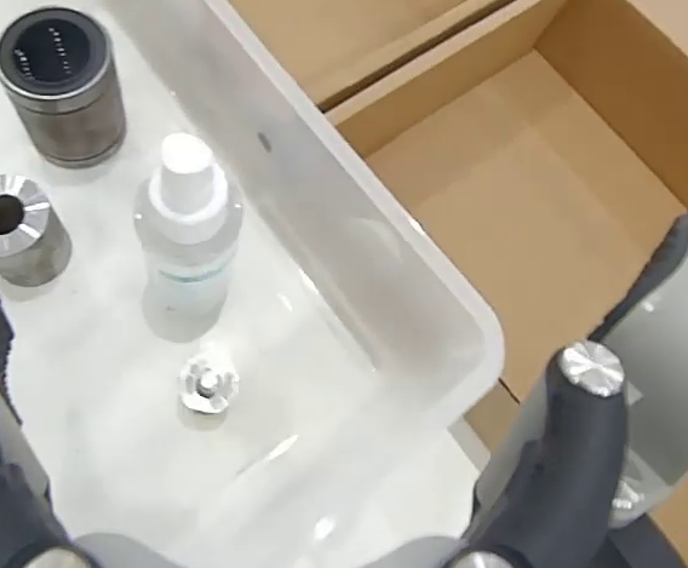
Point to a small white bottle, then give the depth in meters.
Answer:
(184, 241), 0.196 meters

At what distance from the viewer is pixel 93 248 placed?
11.31 inches

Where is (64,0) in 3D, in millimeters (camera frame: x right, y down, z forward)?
(-164, -164, 303)

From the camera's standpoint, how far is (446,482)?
298 millimetres

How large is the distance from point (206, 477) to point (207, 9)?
0.693ft

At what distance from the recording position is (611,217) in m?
0.36

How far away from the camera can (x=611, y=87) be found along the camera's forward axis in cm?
35.9

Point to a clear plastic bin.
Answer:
(316,150)

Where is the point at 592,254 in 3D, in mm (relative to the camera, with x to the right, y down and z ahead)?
(142, -17, 347)

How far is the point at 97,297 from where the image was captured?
28.2 cm

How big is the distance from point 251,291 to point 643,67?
0.865ft

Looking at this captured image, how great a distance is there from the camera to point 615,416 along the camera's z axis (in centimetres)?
8.5

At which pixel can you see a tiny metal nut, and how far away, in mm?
[205, 383], 275 mm

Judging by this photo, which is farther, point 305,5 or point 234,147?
point 305,5

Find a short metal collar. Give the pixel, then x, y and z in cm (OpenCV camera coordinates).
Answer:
(12, 222), at (-14.8, -2.6, 24.2)

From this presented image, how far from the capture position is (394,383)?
0.991ft

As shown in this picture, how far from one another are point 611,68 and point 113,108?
0.29 m

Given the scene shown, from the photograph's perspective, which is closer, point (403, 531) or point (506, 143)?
point (403, 531)

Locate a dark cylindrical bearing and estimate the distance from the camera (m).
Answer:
[63,90], 0.234 m

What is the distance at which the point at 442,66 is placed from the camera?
29.1 centimetres

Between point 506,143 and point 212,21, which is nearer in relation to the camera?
point 212,21

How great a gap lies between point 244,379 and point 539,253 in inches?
7.07
